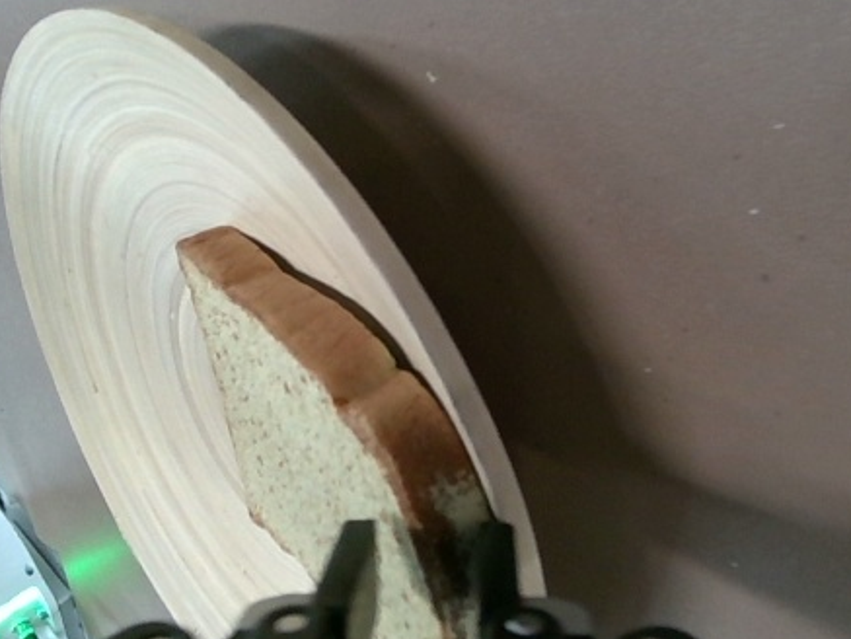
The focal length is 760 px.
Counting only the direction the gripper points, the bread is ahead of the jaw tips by 0.005 m.
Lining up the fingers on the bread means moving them 0.019 m left and 0.028 m up.
